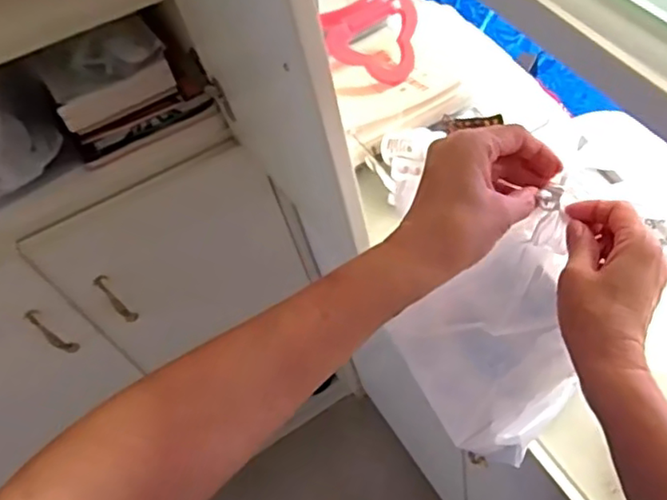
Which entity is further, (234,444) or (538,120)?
(538,120)

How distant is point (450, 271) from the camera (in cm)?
37.2

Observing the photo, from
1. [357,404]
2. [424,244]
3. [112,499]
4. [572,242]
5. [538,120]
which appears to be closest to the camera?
[112,499]

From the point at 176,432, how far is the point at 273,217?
0.654m

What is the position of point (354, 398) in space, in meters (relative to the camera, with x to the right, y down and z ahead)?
(0.060, 0.362, 1.531)

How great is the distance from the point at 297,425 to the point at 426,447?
1.052 feet

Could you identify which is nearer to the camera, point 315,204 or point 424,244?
point 424,244

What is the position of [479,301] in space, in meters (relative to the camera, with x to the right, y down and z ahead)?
(0.130, 0.046, 0.540)

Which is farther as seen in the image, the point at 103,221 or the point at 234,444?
the point at 103,221

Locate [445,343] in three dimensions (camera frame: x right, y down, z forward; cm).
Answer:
(9.6, 8.0, 52.3)

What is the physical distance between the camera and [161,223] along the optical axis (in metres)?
0.945

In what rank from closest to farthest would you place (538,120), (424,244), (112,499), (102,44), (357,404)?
(112,499) < (424,244) < (538,120) < (102,44) < (357,404)

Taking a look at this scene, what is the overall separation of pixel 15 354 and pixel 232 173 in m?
0.367

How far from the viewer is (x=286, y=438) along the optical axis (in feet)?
5.052

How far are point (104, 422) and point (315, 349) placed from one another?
0.110 meters

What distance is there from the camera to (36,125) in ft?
2.985

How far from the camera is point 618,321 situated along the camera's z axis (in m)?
0.345

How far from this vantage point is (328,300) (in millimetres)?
371

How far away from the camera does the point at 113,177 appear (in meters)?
0.907

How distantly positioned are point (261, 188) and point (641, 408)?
70.1 centimetres

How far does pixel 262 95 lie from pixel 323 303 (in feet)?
1.747

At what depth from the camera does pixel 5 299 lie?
0.891m

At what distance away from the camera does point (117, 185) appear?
904mm
